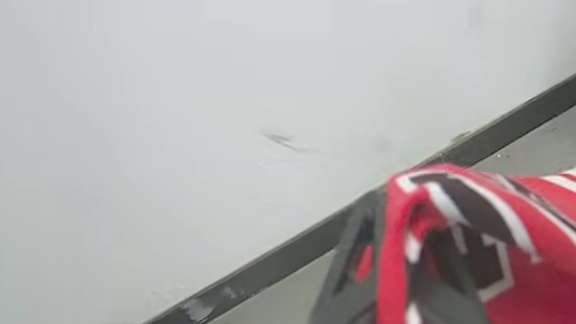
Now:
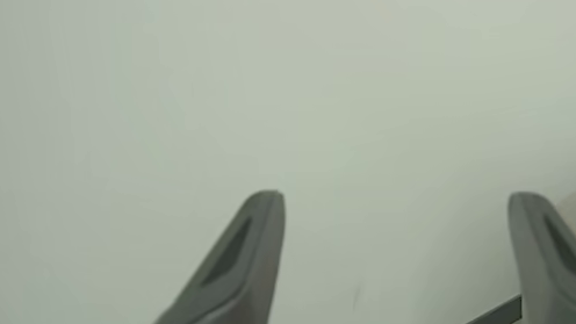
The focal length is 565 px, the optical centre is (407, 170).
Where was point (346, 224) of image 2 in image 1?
out of view
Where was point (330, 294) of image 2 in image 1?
[444, 18]
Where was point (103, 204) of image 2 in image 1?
out of view
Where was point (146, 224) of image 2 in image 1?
out of view
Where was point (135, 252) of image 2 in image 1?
out of view
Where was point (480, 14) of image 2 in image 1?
out of view
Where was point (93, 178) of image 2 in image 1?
out of view
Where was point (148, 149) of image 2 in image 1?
out of view
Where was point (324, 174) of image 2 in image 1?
out of view
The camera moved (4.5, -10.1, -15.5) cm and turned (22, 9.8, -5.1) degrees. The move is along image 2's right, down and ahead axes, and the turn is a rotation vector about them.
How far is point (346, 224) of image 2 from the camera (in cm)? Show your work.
In image 1: out of view, so can't triangulate
Depth ≈ 81.4 cm
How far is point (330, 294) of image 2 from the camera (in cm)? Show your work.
In image 1: (444, 18)
Lens distortion: small
With the camera's turn undone = (444, 18) rotated by (-22, -9.8, 5.1) degrees = (350, 238)
Disparity in y = 238 - 294 = -56 px
Pixels from centre = 238 - 170 = 68 px
Depth = (focal length × move down - pixels from centre × move ahead) / disparity = (565 × (-10.1) - 68 × (-15.5)) / (-56) = (-5706.5 - (-1054)) / (-56) = -4652.5 / (-56) = 83.1 cm
